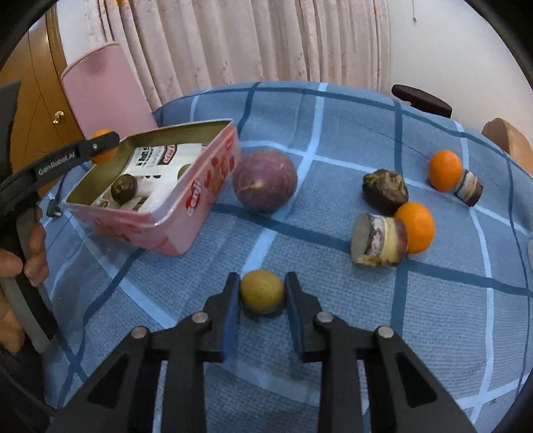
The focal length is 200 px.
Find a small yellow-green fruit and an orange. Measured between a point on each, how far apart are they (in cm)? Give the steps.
Small yellow-green fruit: pixel (262, 289), depth ≈ 10.7 cm
Orange: pixel (419, 223), depth ≈ 10.7 cm
Offset across the image ≈ 11.2 cm
Depth offset = 10.7 - 10.7 = 0.0 cm
Distance = √(offset across the image² + depth offset²) = √(11.2² + 0.0²) = 11.2 cm
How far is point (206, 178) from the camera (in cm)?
16.8
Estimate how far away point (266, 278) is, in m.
0.112
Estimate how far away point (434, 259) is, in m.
0.118
